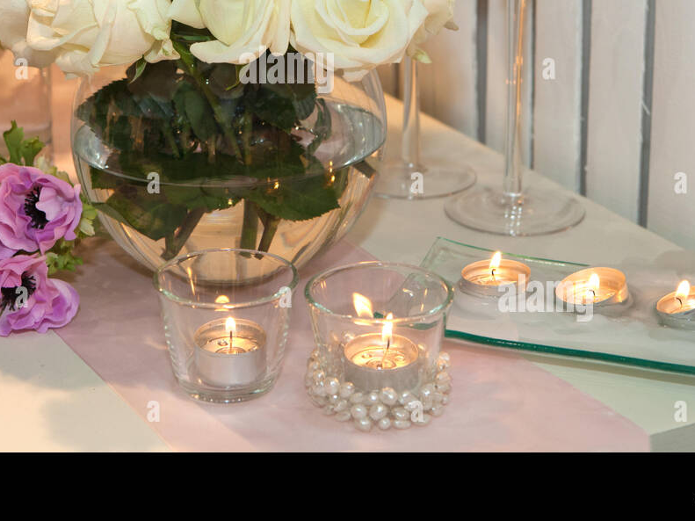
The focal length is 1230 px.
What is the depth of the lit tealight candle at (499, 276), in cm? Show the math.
Opposite edges: (462, 290), (522, 262)
Real size: about 4.4 cm
Size in the image = sqrt((522 - 462)^2 + (290 - 262)^2) = 66 px
Distance = focal length * real size / size in the image = 1230 * 4.4 / 66 = 82.0 cm
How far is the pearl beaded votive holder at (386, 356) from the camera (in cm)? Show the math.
Opposite edges: (379, 261), (379, 430)
Real size: about 9.5 cm
Size in the image = 430 - 261 = 169 px
Distance = focal length * real size / size in the image = 1230 * 9.5 / 169 = 69.1 cm
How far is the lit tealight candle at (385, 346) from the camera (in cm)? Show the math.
Opposite edges: (362, 296), (362, 391)
Real size: about 5.4 cm
Size in the image = 391 - 296 = 95 px
Distance = focal length * real size / size in the image = 1230 * 5.4 / 95 = 69.9 cm
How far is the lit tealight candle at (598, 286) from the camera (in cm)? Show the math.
Opposite edges: (556, 288), (628, 288)
Real size: about 4.7 cm
Size in the image = 628 - 556 = 72 px
Distance = focal length * real size / size in the image = 1230 * 4.7 / 72 = 80.3 cm
